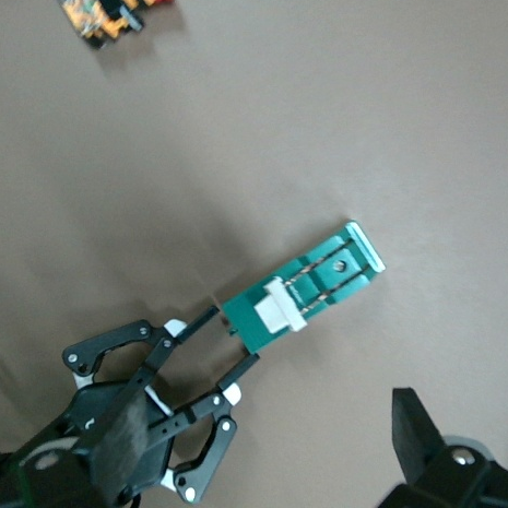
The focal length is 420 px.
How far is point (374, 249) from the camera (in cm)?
33.8
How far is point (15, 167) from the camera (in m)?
0.335
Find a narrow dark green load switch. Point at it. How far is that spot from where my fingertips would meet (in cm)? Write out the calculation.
Where the fingertips would meet: pixel (269, 401), depth: about 16.4 cm
Narrow dark green load switch: pixel (322, 278), depth: about 29.0 cm
Forward = object depth - fingertip depth = 29.0 - 16.4 = 12.6 cm
Right of the fingertips: about 2.8 cm
Down from the fingertips: about -3.9 cm
Straight-line distance = sqrt(forward^2 + right^2 + down^2) = sqrt(12.6^2 + 2.8^2 + (-3.9)^2) = 13.5 cm
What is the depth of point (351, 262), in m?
0.291
